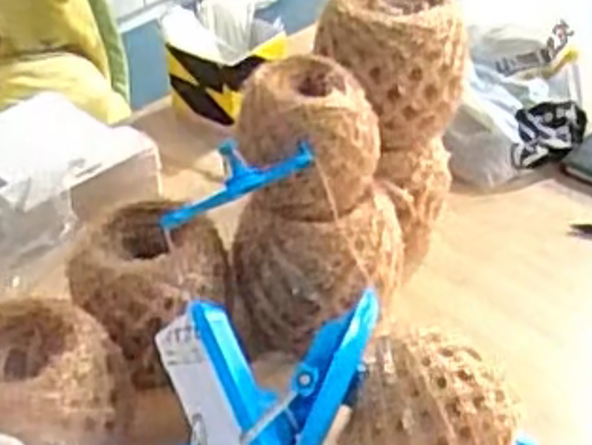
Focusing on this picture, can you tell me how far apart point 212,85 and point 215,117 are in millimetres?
45

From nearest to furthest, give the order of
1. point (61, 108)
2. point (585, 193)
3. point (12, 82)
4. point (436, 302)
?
point (436, 302), point (585, 193), point (61, 108), point (12, 82)

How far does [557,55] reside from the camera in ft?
4.249

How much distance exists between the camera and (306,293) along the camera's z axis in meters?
0.954

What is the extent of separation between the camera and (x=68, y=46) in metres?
2.112

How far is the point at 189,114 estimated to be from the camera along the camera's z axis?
4.459ft

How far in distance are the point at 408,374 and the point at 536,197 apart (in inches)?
16.82

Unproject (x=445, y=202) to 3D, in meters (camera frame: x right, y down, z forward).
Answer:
(0.158, -0.021, 1.136)

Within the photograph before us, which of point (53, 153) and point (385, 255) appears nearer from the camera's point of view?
point (385, 255)

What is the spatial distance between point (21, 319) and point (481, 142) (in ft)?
1.835

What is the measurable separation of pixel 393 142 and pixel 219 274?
0.702 feet

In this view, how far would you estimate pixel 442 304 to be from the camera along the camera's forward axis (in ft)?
3.512

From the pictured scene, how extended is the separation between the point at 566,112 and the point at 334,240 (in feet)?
1.383

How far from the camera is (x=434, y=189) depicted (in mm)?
1105

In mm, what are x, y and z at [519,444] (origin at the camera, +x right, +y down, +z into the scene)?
(174, 173, 840)

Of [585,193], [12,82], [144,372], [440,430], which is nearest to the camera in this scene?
[440,430]

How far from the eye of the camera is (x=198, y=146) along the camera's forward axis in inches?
51.63

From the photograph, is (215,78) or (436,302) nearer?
(436,302)

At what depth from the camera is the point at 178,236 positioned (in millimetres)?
934

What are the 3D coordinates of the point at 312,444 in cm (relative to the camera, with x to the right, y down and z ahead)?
(1.3, 17.6, 86.7)

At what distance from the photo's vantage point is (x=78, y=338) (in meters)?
0.864

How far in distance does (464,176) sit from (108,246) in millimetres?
433

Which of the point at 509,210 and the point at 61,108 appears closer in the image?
the point at 509,210
